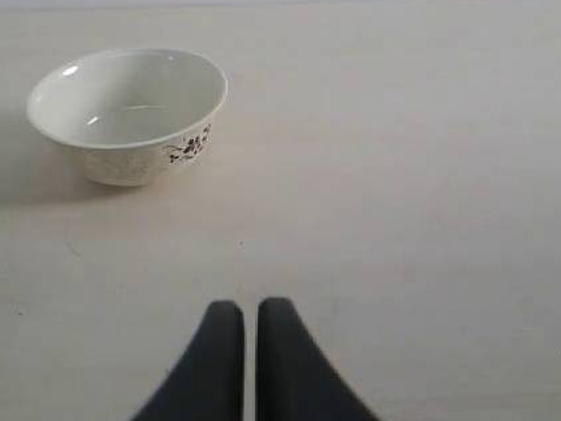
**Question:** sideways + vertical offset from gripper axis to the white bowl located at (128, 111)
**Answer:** 8.5 cm to the left, 5.3 cm down

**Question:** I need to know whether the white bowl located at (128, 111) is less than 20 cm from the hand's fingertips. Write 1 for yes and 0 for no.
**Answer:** 0

